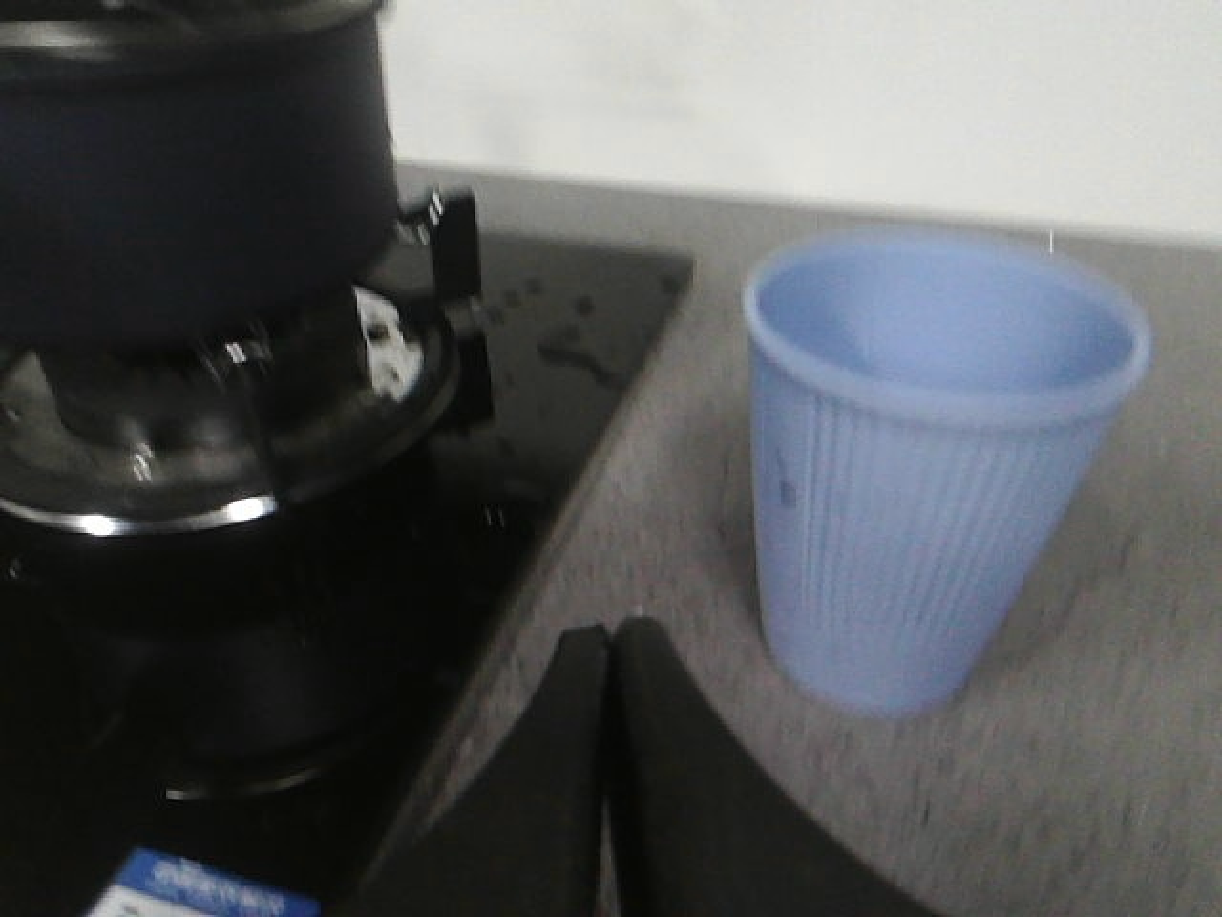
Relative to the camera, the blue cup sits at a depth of 183 millimetres.
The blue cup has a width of 75 millimetres.
